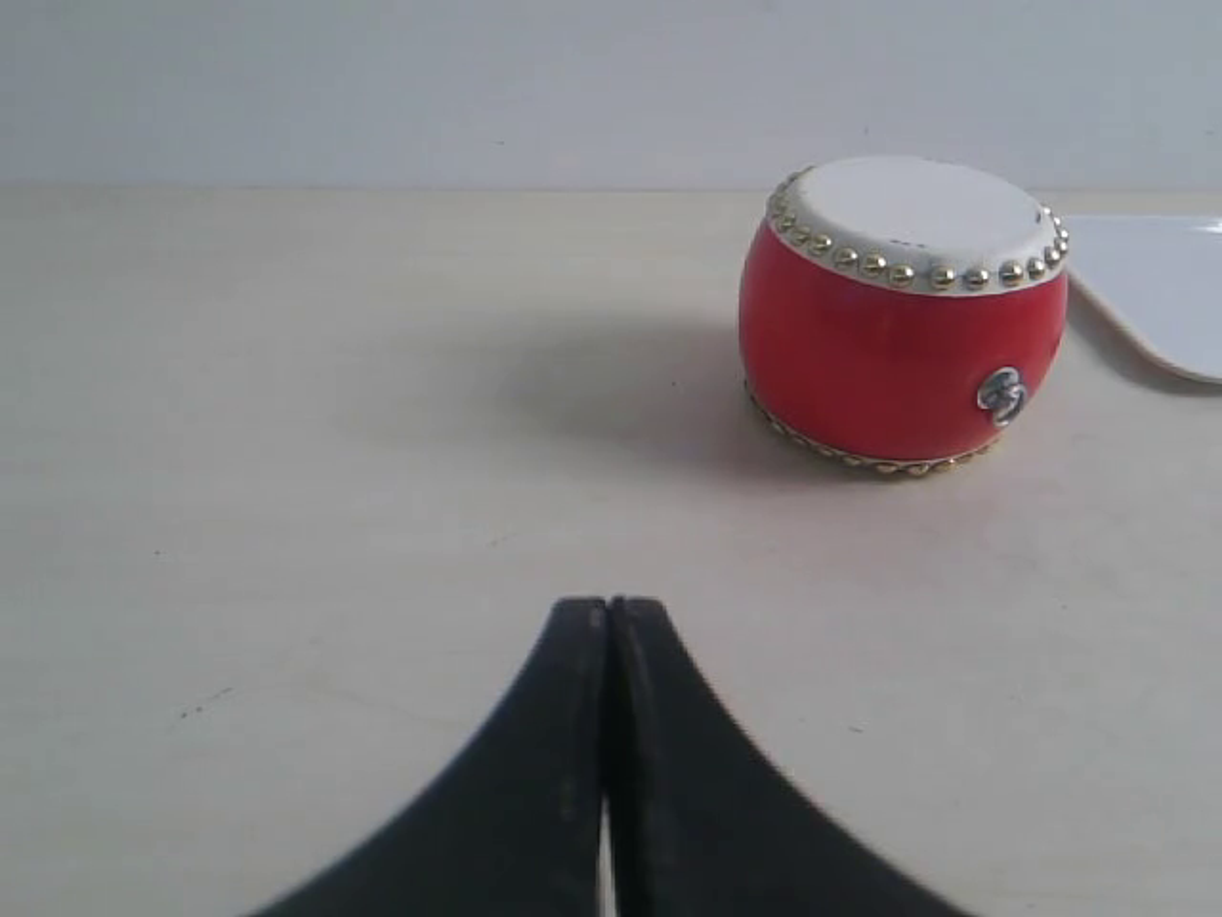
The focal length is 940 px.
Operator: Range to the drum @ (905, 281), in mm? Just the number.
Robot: 349
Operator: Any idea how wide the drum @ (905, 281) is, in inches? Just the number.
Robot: 5.1
